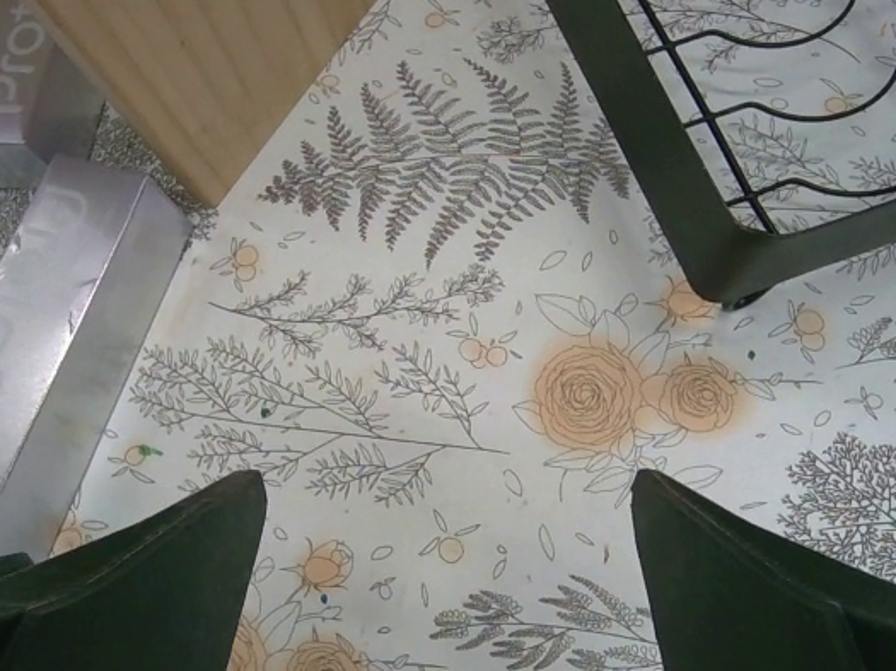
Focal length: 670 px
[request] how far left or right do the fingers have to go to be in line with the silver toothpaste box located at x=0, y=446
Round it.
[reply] Probably 16 cm left.
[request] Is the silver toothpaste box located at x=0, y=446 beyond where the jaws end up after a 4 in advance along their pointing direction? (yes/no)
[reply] No.
